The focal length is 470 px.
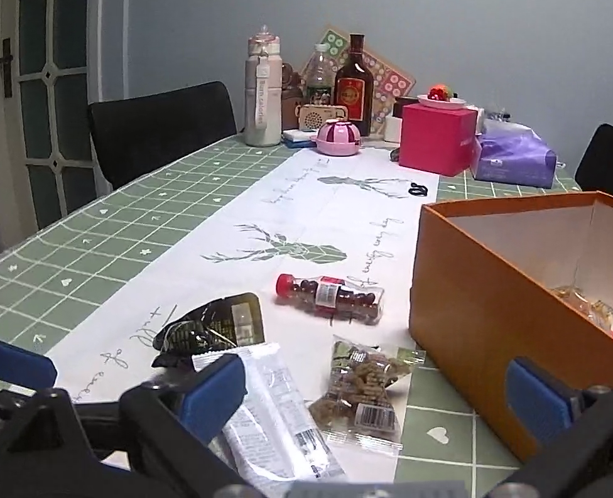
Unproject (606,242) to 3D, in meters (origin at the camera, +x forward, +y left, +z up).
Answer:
(0.394, -0.292, 0.006)

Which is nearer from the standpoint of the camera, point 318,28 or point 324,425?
point 324,425

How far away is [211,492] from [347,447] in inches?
9.32

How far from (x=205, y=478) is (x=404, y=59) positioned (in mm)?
1138

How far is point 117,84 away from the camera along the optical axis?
1.324m

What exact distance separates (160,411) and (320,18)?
1.169 m

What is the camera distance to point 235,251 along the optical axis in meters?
0.532

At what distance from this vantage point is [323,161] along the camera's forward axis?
89.6 centimetres

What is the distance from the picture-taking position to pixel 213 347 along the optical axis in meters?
0.335

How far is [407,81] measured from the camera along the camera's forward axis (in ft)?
3.536

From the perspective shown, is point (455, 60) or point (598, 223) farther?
point (455, 60)

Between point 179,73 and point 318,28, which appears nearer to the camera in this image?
point 318,28

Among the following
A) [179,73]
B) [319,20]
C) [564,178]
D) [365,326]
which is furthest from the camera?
[179,73]

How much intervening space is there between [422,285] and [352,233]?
9.14 inches

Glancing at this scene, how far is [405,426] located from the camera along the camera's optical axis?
0.291 m

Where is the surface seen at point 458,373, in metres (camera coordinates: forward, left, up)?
(0.317, -0.107, -0.090)

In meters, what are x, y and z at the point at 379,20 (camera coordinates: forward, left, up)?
(1.039, -0.161, 0.557)

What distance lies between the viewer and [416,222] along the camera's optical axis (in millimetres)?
613

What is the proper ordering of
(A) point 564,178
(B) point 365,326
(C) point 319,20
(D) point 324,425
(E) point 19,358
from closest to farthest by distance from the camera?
(E) point 19,358 → (D) point 324,425 → (B) point 365,326 → (A) point 564,178 → (C) point 319,20

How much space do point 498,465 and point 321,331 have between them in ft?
0.613

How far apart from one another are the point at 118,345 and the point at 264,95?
0.695 m

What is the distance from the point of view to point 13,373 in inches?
7.48

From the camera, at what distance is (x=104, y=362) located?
34.7 cm
